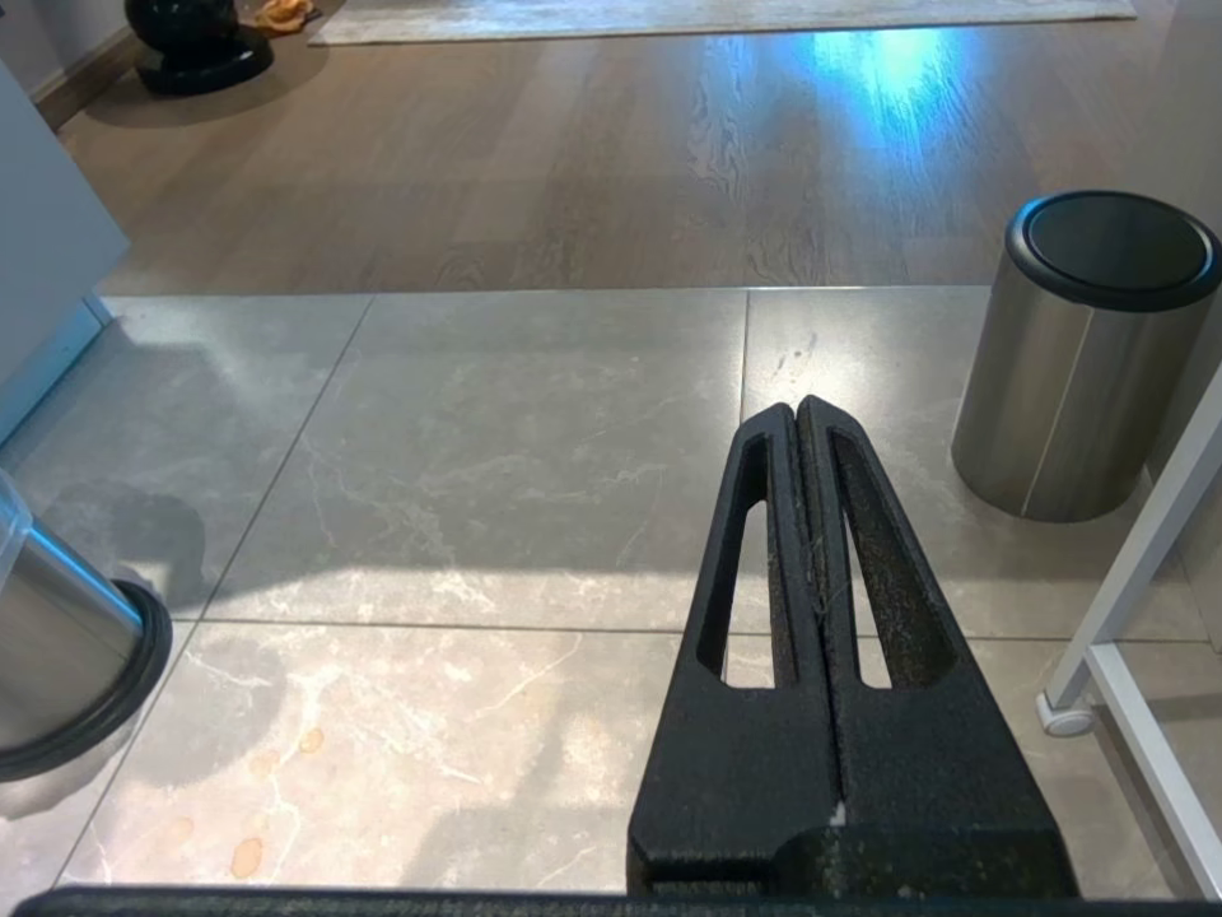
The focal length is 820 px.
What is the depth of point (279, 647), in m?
0.876
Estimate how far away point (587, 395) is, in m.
1.107
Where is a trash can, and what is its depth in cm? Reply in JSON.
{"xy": [1115, 263], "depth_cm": 78.0}
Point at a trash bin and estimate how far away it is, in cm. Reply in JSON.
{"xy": [41, 638], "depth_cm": 74.8}
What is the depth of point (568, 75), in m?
1.751
